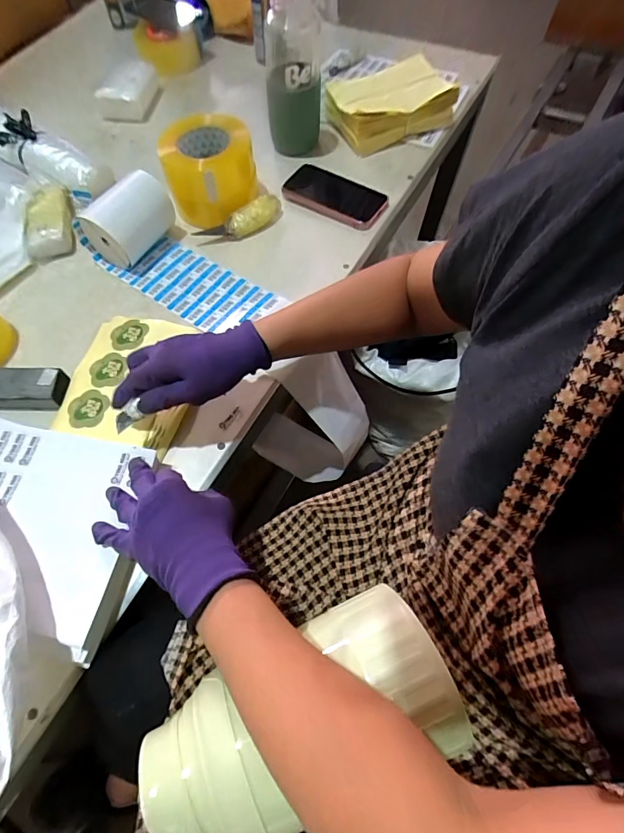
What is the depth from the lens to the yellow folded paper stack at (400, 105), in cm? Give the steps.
Edge pixels: (330, 124), (459, 84)
Real size across the view ≈ 23.5 cm
Apparent size = √((459 - 330)² + (124 - 84)²) = 135 px
Focal length ≈ 400 px
Depth = focal length × real size / apparent size = 400 × 23.5 / 135 = 69.6 cm
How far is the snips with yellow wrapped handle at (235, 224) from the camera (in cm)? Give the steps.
Edge pixels: (197, 237), (273, 194)
Real size across the view ≈ 13.6 cm
Apparent size = √((273 - 197)² + (237 - 194)²) = 87 px
Depth = focal length × real size / apparent size = 400 × 13.6 / 87 = 62.5 cm
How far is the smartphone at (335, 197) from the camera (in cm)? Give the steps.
Edge pixels: (287, 178), (379, 216)
Real size across the view ≈ 15.9 cm
Apparent size = √((379 - 287)² + (216 - 178)²) = 100 px
Depth = focal length × real size / apparent size = 400 × 15.9 / 100 = 63.6 cm
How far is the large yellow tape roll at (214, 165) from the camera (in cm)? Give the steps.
Edge pixels: (208, 114), (208, 230)
Real size across the view ≈ 18.1 cm
Apparent size = 230 - 114 = 116 px
Depth = focal length × real size / apparent size = 400 × 18.1 / 116 = 62.4 cm
